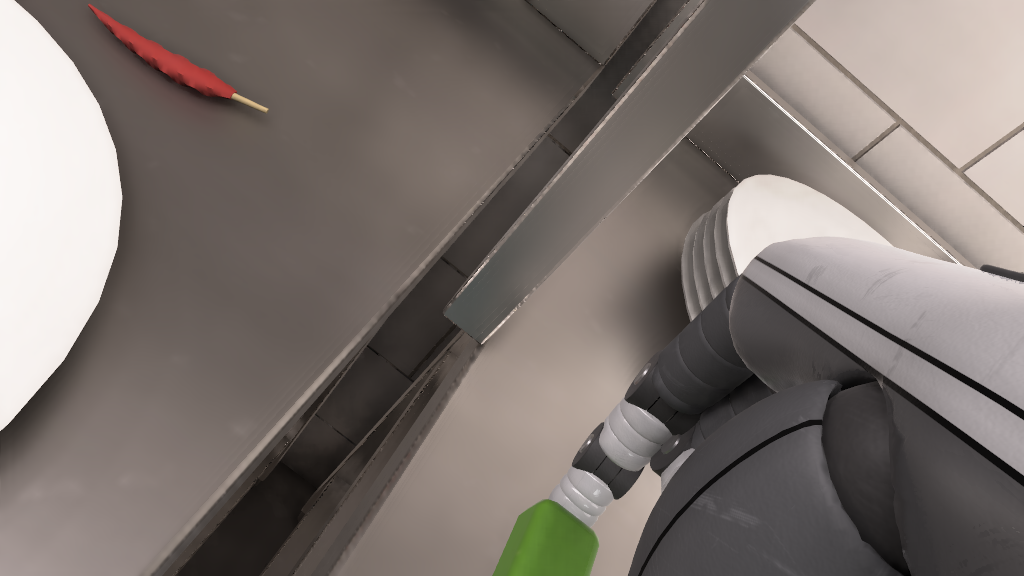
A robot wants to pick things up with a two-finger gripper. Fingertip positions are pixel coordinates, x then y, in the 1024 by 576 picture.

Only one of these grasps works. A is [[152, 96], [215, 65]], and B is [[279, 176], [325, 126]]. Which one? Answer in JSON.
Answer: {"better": "A", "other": "misses"}

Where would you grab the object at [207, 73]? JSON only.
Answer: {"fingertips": [[152, 90], [197, 58]]}

